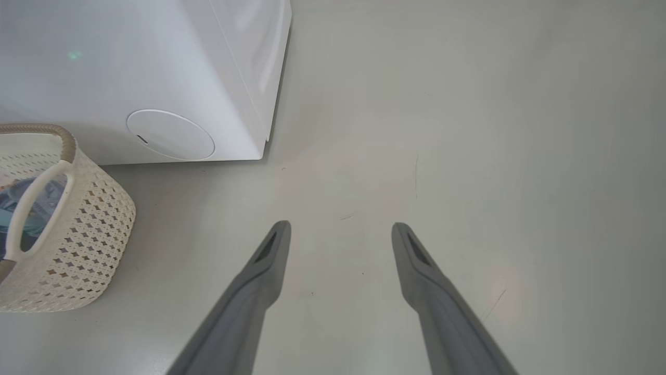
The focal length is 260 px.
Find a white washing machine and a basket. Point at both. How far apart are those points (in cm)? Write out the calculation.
White washing machine: at (149, 73), depth ≈ 24.7 cm
Basket: at (56, 275), depth ≈ 26.0 cm
Difference across the image ≈ 23.2 cm
Depth difference = 26.0 − 24.7 = 1.3 cm
Distance = √(difference across the image² + depth difference²) = √(23.2² + 1.3²) = 23.2 cm
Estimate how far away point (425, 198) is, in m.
0.351
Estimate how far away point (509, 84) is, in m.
0.443
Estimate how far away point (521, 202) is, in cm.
33.7
